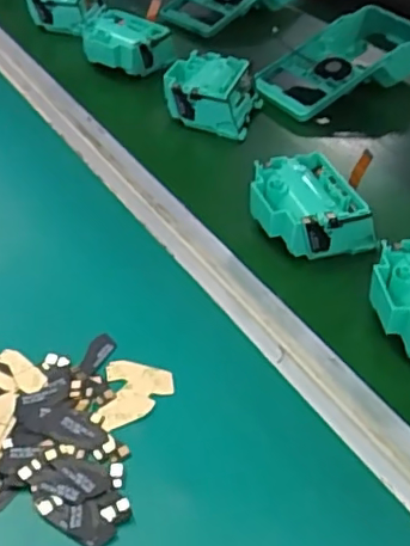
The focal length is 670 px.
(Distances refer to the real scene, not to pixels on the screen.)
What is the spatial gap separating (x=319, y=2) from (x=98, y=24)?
418 millimetres

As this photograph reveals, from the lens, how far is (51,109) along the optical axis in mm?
585

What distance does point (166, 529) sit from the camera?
31.6 cm

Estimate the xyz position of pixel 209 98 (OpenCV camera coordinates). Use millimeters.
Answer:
(4, -148, 559)

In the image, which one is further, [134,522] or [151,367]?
[151,367]

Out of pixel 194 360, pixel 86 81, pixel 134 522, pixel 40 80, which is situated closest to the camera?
pixel 134 522

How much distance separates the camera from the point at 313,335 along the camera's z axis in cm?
40.8

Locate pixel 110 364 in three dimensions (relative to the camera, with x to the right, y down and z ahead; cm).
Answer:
(-5.2, 5.1, 37.8)

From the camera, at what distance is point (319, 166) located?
492mm

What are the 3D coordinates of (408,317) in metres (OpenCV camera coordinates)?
(0.115, 0.025, 0.383)

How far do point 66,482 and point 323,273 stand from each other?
0.716 feet

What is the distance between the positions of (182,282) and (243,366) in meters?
0.07

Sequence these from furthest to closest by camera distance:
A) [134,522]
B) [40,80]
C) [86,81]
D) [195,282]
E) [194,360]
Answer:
[86,81] > [40,80] > [195,282] > [194,360] > [134,522]

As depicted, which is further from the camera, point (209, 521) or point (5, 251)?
point (5, 251)

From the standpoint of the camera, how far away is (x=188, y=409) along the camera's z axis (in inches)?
14.39

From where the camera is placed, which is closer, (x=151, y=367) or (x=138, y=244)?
(x=151, y=367)

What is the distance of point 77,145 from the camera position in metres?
0.55

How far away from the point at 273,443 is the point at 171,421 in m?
0.05

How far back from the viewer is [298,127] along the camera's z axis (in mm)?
608

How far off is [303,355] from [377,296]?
0.06 meters

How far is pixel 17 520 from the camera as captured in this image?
0.32 metres

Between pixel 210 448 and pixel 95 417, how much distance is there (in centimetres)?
6.1

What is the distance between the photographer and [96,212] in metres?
0.49
